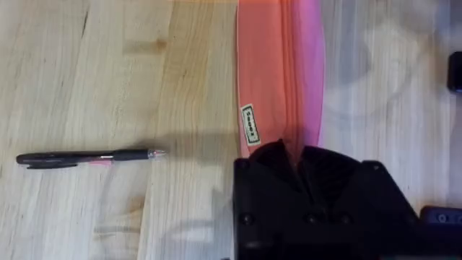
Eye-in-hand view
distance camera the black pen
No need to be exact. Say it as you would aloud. twenty-six centimetres
